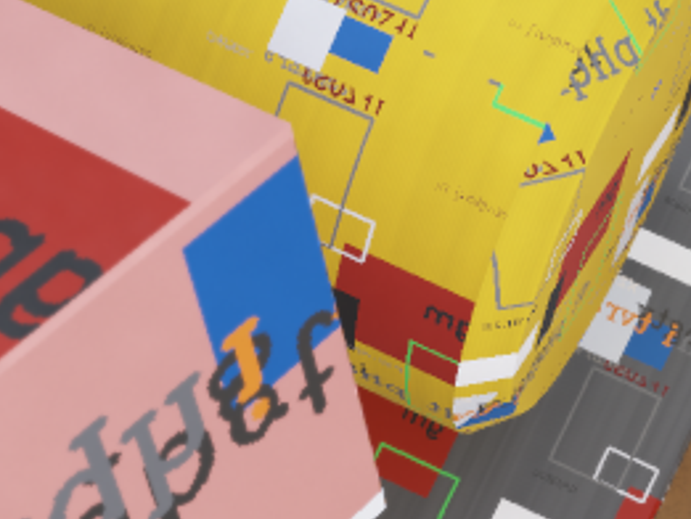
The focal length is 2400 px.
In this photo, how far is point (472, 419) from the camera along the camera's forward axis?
0.34 m

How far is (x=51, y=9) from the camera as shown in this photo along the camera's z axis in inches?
12.80

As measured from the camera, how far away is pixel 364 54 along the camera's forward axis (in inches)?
12.33

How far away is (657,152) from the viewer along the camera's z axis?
0.36 meters
